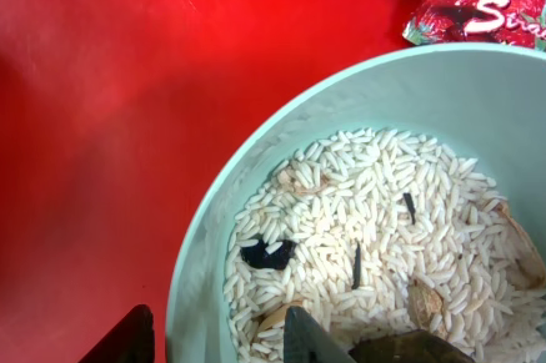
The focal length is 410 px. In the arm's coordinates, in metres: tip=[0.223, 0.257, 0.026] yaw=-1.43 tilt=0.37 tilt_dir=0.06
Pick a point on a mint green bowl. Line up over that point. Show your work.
Mint green bowl: at (520, 107)
Spot straight below the gripper: (216, 304)
Gap right in the picture ≈ 0.069 m
Gap up in the picture ≈ 0.050 m
Picture right, in the arm's axes = (cos(yaw), sin(yaw)) = (cos(-1.43), sin(-1.43)) = (0.140, -0.990)
Picture up, in the arm's axes = (-sin(yaw), cos(yaw)) = (0.990, 0.140)
Move = gap right × picture right + gap up × picture up = 0.069 × (0.140, -0.990) + 0.050 × (0.990, 0.140) = (0.059, -0.061) m
New position = tip + move = (0.223, 0.257) + (0.059, -0.061) = (0.282, 0.196) m
Length of the move = √(0.059² + (-0.061)²) = 0.085 m
Lined up before moving (within 0.02 m)? 0.085 ≥ 0.02, so no
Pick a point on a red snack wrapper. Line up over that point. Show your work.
Red snack wrapper: at (535, 0)
Spot straight below the gripper: (216, 304)
Gap right in the picture ≈ 0.088 m
Gap up in the picture ≈ 0.082 m
Picture right, in the arm's axes = (cos(yaw), sin(yaw)) = (cos(-1.43), sin(-1.43)) = (0.140, -0.990)
Picture up, in the arm's axes = (-sin(yaw), cos(yaw)) = (0.990, 0.140)
Move = gap right × picture right + gap up × picture up = 0.088 × (0.140, -0.990) + 0.082 × (0.990, 0.140) = (0.093, -0.076) m
New position = tip + move = (0.223, 0.257) + (0.093, -0.076) = (0.316, 0.181) m
Length of the move = √(0.093² + (-0.076)²) = 0.120 m
Lined up before moving (within 0.02 m)? 0.120 ≥ 0.02, so no
